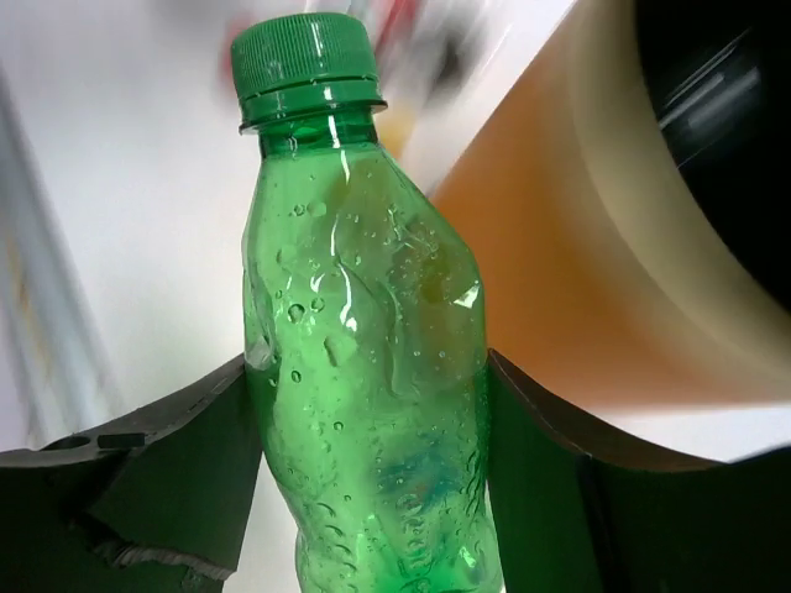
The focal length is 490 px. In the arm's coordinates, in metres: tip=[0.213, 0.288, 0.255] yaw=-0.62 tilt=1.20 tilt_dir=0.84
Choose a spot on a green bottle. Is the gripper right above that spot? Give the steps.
Green bottle: pixel (365, 372)
Going straight down, the gripper lands at: (375, 357)
Offset right in the image ≈ -0.012 m
Offset up in the image ≈ -0.012 m
Image right, in the arm's axes = (cos(yaw), sin(yaw)) = (cos(-0.62), sin(-0.62)) = (0.814, -0.581)
Image up, in the arm's axes = (-sin(yaw), cos(yaw)) = (0.581, 0.814)
Move = offset right × image right + offset up × image up = -0.012 × (0.814, -0.581) + (-0.012) × (0.581, 0.814) = (-0.017, -0.003) m
New position = tip + move = (0.213, 0.288) + (-0.017, -0.003) = (0.196, 0.285) m
Distance to move = √((-0.017)² + (-0.003)²) = 0.017 m
Lined up (within 0.02 m)? 0.017 < 0.02, so yes
